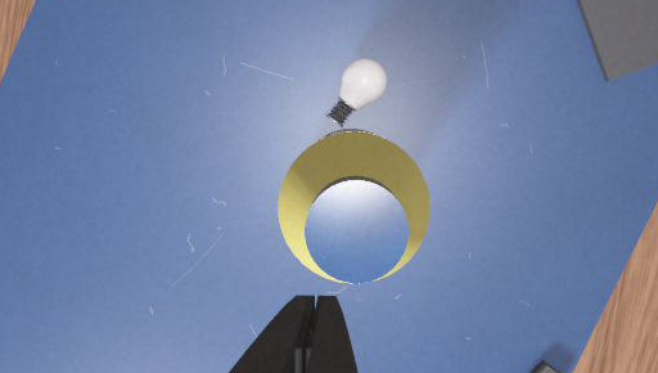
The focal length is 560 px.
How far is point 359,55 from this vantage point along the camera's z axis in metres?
0.297

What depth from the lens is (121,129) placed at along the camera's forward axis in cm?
30.6

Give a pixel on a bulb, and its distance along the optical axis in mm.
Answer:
(359, 88), 277 mm

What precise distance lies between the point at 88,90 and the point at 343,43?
5.56 inches

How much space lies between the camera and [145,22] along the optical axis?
0.979 ft

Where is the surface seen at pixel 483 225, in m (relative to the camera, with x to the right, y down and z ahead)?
(0.085, 0.021, 0.306)

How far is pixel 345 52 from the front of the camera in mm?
297

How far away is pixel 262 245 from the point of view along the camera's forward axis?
0.311m

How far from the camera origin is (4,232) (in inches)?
12.37

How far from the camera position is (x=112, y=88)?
0.303m

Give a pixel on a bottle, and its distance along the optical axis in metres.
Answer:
(354, 207), 0.162 metres

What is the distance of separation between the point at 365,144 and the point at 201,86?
5.50 inches

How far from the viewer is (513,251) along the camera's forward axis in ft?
1.008

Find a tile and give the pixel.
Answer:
[638,17]

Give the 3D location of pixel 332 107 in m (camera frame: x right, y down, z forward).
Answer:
(0.002, -0.043, 0.301)
